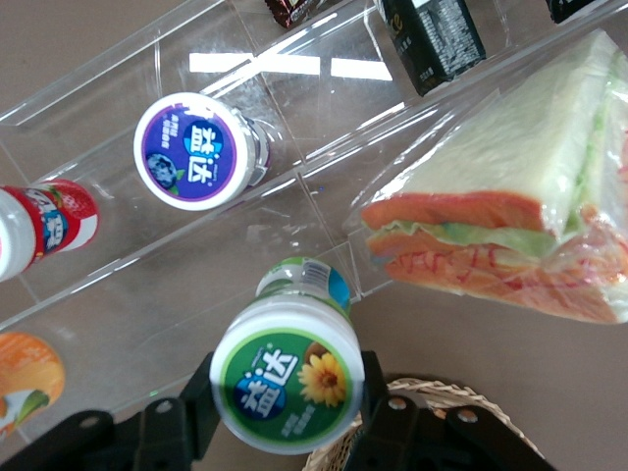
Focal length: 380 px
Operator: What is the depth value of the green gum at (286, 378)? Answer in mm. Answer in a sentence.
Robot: The picture puts the green gum at (286, 378) at a depth of 128 mm.
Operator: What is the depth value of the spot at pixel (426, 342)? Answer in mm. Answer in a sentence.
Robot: The picture puts the spot at pixel (426, 342) at a depth of 366 mm.
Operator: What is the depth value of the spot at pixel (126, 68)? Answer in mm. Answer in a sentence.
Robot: The picture puts the spot at pixel (126, 68) at a depth of 330 mm.
